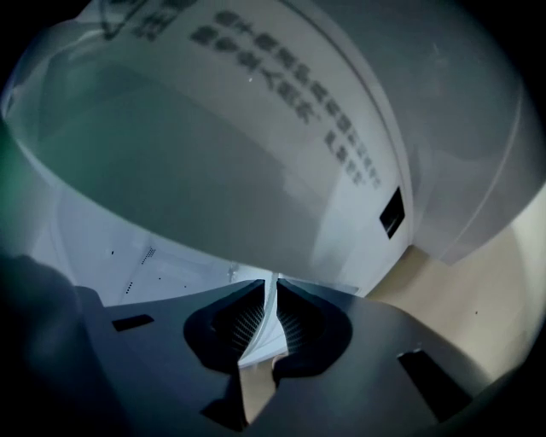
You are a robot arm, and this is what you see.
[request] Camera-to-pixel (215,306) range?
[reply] 6.0 cm
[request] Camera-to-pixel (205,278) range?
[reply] 29.4 cm
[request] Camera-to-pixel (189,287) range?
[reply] 26.2 cm
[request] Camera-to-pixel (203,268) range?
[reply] 30.5 cm
